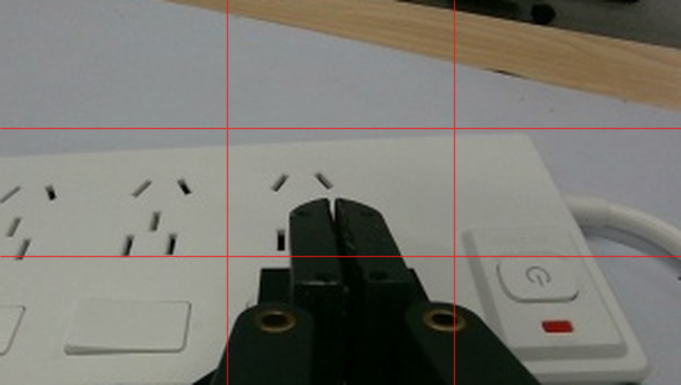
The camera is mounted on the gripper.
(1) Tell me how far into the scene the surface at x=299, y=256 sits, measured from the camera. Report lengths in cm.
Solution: 8.6 cm
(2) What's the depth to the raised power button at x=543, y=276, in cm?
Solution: 12.8 cm
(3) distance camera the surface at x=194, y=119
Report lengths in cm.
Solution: 21.8 cm
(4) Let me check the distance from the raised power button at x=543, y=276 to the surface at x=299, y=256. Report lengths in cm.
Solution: 7.2 cm
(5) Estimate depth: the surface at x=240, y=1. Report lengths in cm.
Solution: 35.1 cm
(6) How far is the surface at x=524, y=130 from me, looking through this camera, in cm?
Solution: 21.3 cm
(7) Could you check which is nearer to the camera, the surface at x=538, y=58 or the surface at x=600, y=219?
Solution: the surface at x=600, y=219
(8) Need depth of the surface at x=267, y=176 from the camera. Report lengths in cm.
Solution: 15.6 cm
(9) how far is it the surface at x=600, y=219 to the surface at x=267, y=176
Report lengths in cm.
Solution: 10.8 cm
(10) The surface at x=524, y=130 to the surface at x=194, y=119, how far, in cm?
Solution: 14.1 cm
